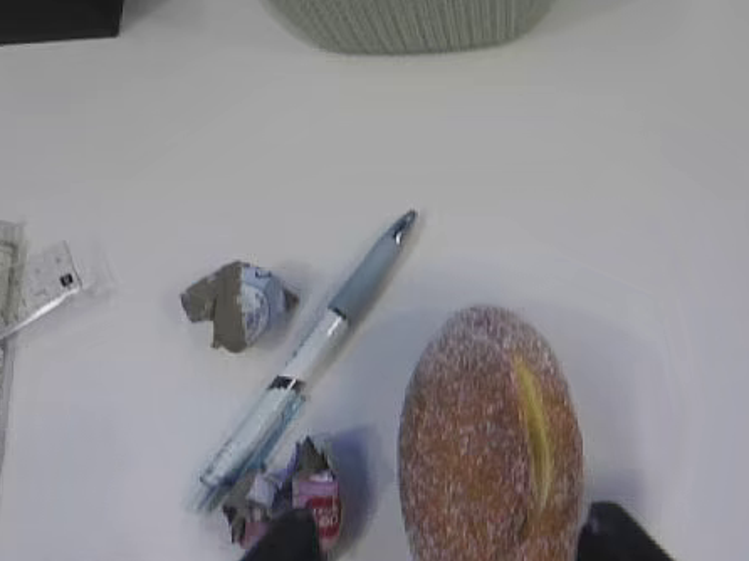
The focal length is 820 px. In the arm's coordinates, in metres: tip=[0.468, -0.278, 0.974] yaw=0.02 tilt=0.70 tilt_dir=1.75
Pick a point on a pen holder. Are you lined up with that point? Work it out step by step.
Pen holder: at (366, 19)
Where the gripper would land if lowered straight down: (494, 551)
Offset right in the picture ~ -0.050 m
Offset up in the picture ~ 0.221 m
Picture right, in the arm's axes = (cos(yaw), sin(yaw)) = (cos(0.02), sin(0.02)) = (1.000, 0.020)
Picture up, in the arm's axes = (-sin(yaw), cos(yaw)) = (-0.020, 1.000)
Move = offset right * picture right + offset up * picture up = -0.050 * (1.000, 0.020) + 0.221 * (-0.020, 1.000) = (-0.054, 0.220) m
Goal = tip + move = (0.468, -0.278) + (-0.054, 0.220) = (0.414, -0.058) m
Length of the move = sqrt((-0.054)**2 + 0.220**2) = 0.227 m
Lined up (within 0.02 m)? 0.227 >= 0.02, so no
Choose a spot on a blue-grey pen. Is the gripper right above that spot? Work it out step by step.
Blue-grey pen: at (251, 445)
Where the gripper would land if lowered straight down: (494, 551)
Offset right in the picture ~ -0.097 m
Offset up in the picture ~ 0.043 m
Picture right, in the arm's axes = (cos(yaw), sin(yaw)) = (cos(0.02), sin(0.02)) = (1.000, 0.020)
Picture up, in the arm's axes = (-sin(yaw), cos(yaw)) = (-0.020, 1.000)
Move = offset right * picture right + offset up * picture up = -0.097 * (1.000, 0.020) + 0.043 * (-0.020, 1.000) = (-0.098, 0.041) m
Goal = tip + move = (0.468, -0.278) + (-0.098, 0.041) = (0.370, -0.237) m
Length of the move = sqrt((-0.098)**2 + 0.041**2) = 0.106 m
Lined up (within 0.02 m)? 0.106 >= 0.02, so no
